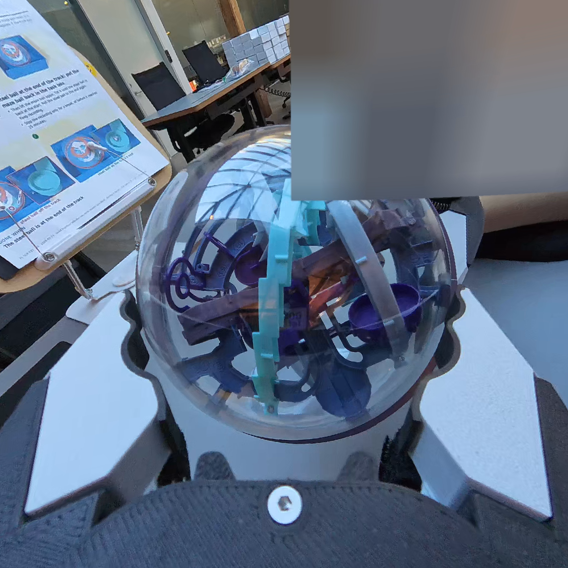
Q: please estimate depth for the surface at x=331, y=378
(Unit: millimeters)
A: 113
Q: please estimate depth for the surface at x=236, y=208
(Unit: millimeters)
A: 119
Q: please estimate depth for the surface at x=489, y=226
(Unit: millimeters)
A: 317
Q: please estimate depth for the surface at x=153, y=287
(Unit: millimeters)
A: 120
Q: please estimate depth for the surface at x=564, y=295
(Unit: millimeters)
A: 275
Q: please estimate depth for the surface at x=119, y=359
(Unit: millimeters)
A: 86
